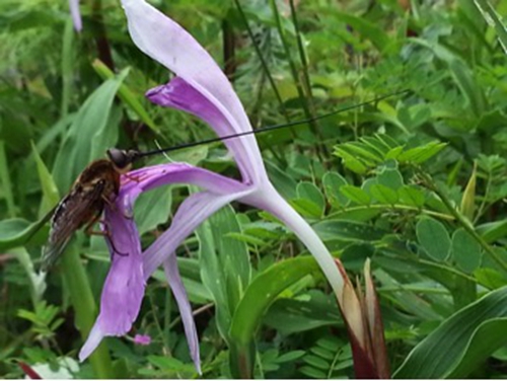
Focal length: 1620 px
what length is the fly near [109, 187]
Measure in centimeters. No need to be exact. 6 cm.
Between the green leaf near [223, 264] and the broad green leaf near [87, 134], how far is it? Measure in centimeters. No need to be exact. 10 cm.
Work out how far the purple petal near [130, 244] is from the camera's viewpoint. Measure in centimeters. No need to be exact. 24 cm.
